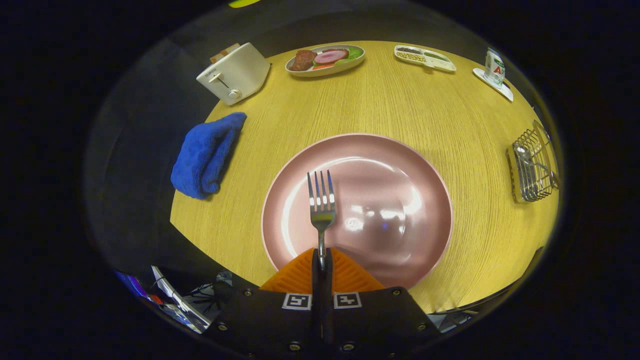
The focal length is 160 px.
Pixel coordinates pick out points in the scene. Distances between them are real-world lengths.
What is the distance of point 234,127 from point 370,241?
1.001ft

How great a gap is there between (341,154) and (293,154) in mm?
75

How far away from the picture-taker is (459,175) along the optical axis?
0.490 ft

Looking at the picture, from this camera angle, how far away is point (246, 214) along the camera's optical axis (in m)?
0.219

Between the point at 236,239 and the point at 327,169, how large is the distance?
18.0 cm

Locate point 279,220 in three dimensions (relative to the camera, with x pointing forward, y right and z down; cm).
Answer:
(18.4, -5.3, 4.5)

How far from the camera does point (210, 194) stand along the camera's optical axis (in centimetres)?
25.8

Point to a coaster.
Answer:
[505,92]

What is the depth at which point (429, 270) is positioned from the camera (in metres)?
0.107

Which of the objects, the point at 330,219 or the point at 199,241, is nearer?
the point at 330,219

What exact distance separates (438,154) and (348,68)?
0.259 meters

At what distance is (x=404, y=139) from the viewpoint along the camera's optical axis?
18.4cm

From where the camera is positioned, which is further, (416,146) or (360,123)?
(360,123)

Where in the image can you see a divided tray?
(425, 57)

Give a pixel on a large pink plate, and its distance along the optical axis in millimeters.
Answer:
(400, 165), 162 millimeters

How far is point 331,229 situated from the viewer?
0.172 metres

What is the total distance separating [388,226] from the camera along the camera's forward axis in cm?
15.5

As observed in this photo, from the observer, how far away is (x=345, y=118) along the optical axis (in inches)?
8.61

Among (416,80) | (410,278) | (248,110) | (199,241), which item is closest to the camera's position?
(410,278)

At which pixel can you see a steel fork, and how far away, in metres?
[321,200], 0.176 metres

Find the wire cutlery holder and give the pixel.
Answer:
[534,165]

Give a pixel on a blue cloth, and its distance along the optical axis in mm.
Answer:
(207, 152), 216 mm

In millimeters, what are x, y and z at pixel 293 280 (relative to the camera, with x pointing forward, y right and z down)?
(86, -19, 68)
